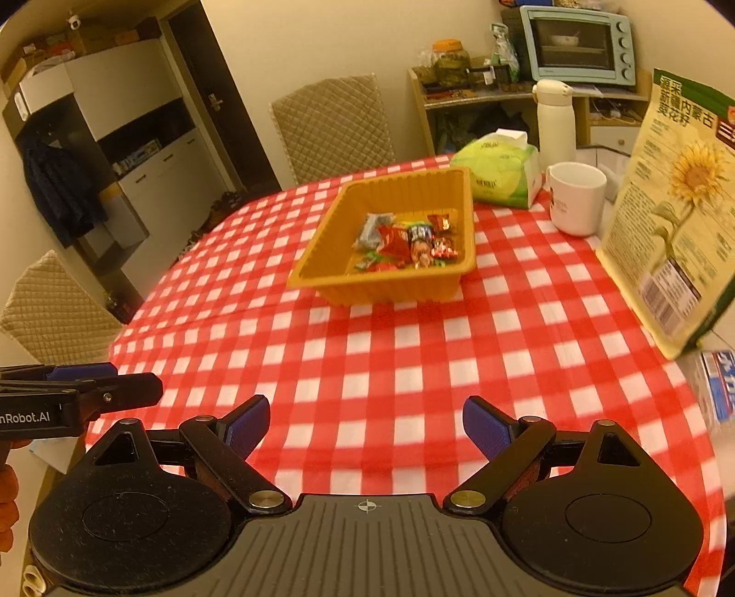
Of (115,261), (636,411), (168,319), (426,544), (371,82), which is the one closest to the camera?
(426,544)

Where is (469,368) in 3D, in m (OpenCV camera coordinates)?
(0.100, 0.050, 0.326)

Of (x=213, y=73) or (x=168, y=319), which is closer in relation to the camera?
(x=168, y=319)

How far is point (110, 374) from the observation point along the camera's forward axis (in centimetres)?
16.5

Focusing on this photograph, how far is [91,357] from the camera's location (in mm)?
1137

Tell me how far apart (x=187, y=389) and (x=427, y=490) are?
1.122ft

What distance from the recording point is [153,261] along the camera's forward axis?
216.1 centimetres

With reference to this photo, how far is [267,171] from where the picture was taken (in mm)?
3109

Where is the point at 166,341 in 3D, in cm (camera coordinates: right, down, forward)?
(-33.7, 3.9, 50.2)

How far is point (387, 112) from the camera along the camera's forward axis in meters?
1.304

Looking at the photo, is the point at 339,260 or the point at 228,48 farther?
the point at 228,48

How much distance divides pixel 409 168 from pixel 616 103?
1013 millimetres

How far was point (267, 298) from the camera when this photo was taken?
1.641 ft

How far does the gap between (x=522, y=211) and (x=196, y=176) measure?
301.3cm

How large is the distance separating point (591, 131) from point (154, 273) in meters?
2.715

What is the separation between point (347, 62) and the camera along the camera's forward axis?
1.138m

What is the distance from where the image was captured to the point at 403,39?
104.6 centimetres

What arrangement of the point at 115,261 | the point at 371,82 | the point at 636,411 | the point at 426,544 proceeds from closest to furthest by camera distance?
1. the point at 426,544
2. the point at 636,411
3. the point at 371,82
4. the point at 115,261

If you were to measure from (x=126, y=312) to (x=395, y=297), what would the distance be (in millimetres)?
2380

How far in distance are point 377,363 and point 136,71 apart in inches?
123.28

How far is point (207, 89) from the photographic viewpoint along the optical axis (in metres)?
2.485

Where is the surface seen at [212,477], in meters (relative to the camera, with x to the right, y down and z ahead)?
(-0.035, 0.036, 0.066)

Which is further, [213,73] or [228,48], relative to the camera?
[213,73]
